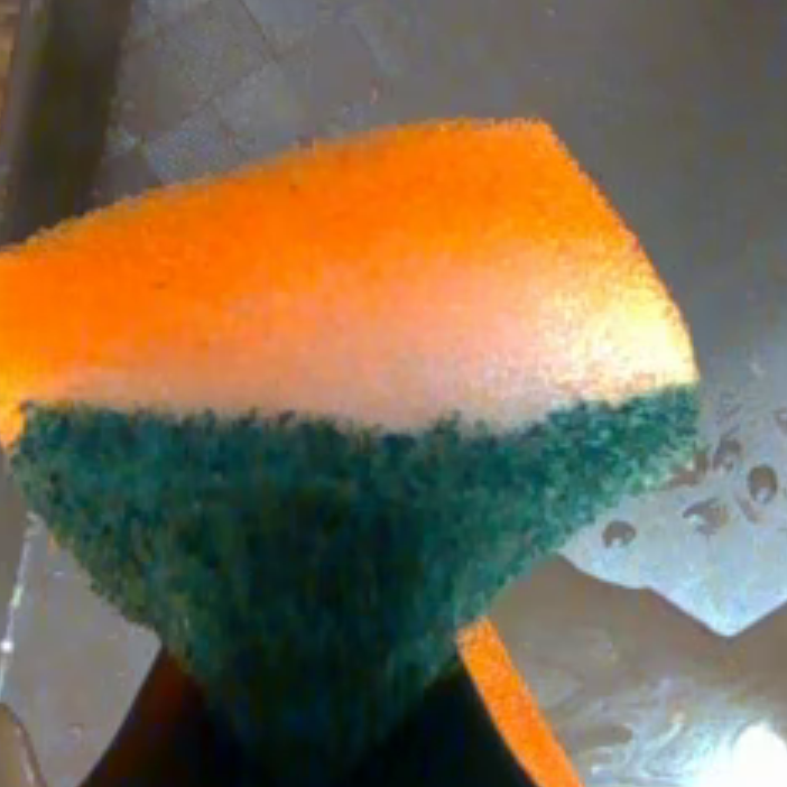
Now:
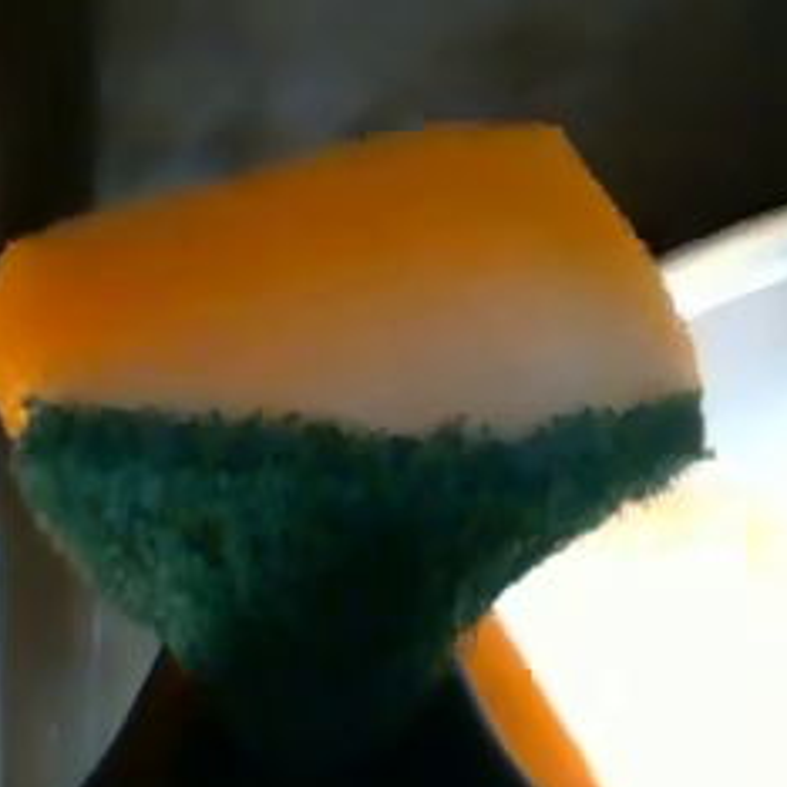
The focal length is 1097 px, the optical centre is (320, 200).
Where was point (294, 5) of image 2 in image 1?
out of view
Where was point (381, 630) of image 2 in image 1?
on the gripper
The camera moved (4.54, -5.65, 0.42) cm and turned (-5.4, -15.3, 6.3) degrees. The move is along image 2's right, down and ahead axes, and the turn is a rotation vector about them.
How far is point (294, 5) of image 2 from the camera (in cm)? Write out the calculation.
Same point in image 1: out of view, so can't triangulate
Estimated depth: about 14.7 cm
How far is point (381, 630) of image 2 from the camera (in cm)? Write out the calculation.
Same point in image 1: it moves with the camera, so can't triangulate
Estimated depth: about 6.5 cm
